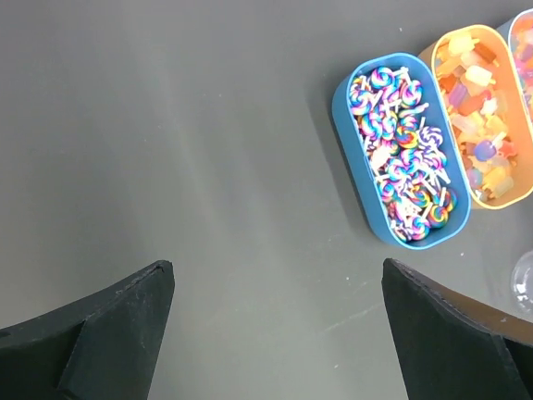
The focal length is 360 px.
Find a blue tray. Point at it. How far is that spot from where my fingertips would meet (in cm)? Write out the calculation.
Where the fingertips would meet: at (276, 269), depth ≈ 14.9 cm
Blue tray: at (375, 210), depth ≈ 35.4 cm
Forward = object depth - fingertip depth = 35.4 - 14.9 = 20.5 cm
Right of the fingertips ≈ 9.8 cm
Down from the fingertips ≈ -3.1 cm
Total distance = √(forward² + right² + down²) = √(20.5² + 9.8² + (-3.1)²) = 22.9 cm
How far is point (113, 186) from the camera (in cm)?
32.0
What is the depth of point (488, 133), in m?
0.405
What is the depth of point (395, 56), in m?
0.350
